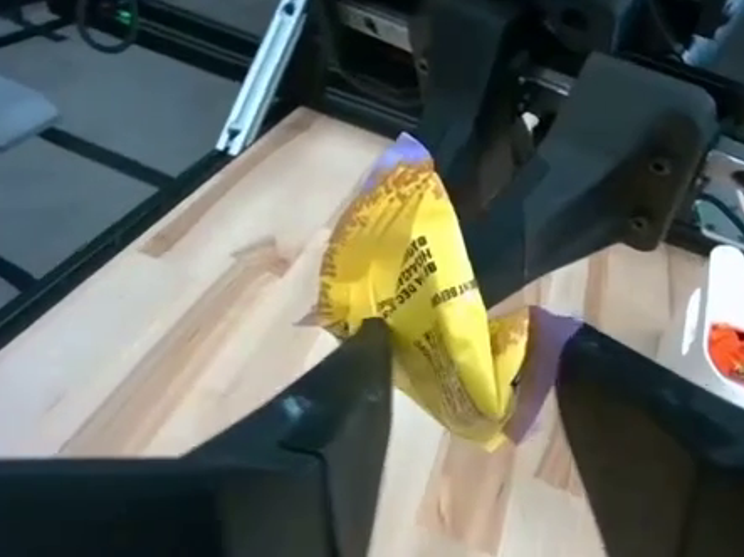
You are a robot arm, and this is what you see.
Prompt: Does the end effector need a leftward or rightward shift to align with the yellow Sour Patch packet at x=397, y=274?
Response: Left, judging by the image.

